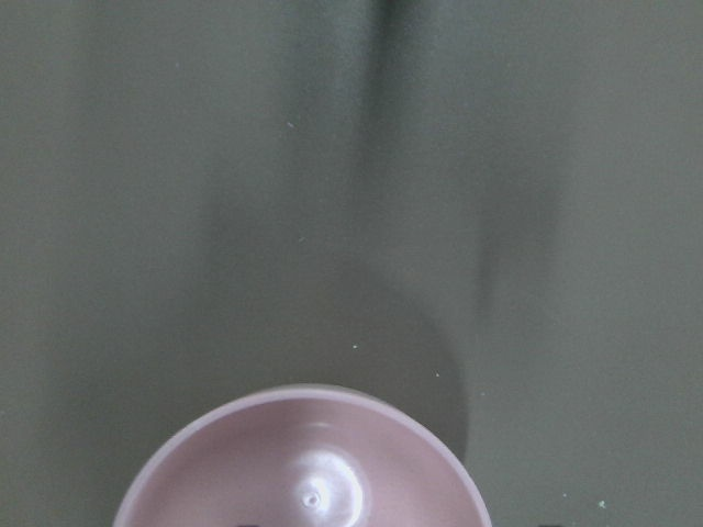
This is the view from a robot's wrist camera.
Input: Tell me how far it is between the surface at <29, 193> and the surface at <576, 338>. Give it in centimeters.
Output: 24.8 cm
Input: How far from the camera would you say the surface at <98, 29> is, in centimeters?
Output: 21.3 cm
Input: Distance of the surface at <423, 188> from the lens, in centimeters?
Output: 22.3 cm
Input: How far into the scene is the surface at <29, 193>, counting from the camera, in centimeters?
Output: 21.6 cm
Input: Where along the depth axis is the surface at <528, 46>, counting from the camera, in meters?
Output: 0.220 m
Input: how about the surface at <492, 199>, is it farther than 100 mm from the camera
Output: Yep
